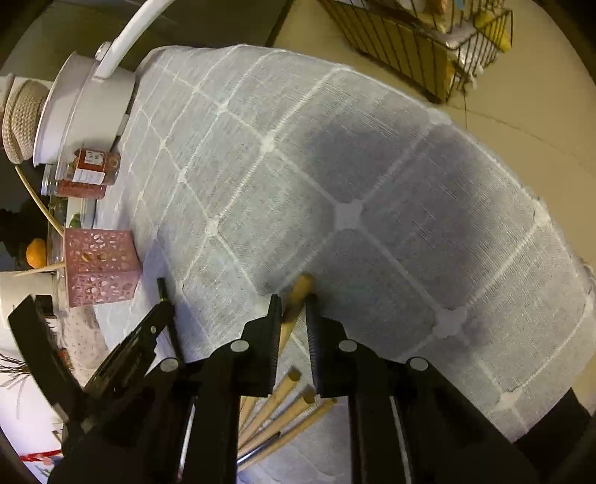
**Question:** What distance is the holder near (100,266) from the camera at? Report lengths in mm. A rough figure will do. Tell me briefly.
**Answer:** 184 mm, roughly.

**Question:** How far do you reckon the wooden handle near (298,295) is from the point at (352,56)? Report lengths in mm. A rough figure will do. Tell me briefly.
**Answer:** Best guess: 591 mm.

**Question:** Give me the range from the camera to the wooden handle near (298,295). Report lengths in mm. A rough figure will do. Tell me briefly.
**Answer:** Estimated at 121 mm.

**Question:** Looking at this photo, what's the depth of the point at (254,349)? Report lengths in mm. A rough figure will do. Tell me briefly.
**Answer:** Estimated at 80 mm.

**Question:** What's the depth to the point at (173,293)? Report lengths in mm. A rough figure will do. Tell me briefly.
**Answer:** That's 193 mm.

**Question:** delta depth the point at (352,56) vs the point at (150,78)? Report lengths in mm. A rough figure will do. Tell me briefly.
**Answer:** Something like 158 mm.

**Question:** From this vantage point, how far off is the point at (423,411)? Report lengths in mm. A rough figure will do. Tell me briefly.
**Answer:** Looks like 46 mm.

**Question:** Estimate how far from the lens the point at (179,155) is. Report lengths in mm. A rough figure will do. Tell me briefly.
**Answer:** It's about 188 mm away.

